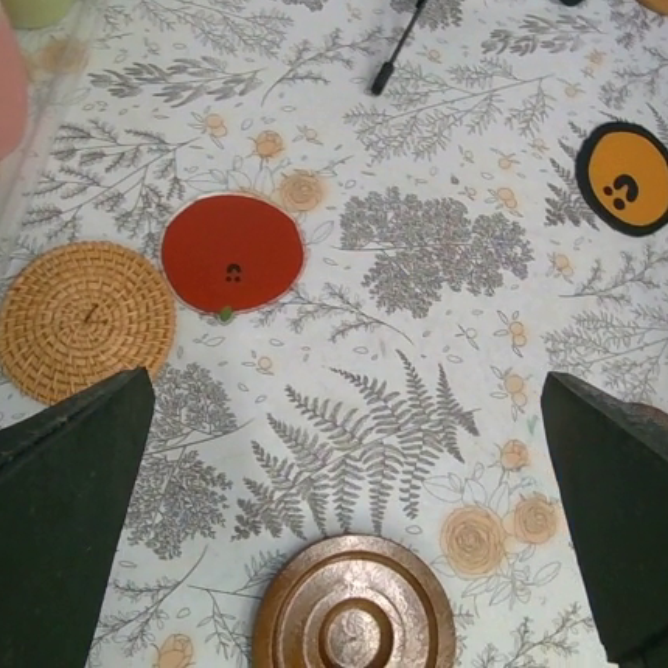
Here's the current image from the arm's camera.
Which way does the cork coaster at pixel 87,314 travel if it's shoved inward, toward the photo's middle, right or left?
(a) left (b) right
b
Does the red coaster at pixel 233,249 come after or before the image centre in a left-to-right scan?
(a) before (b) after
a
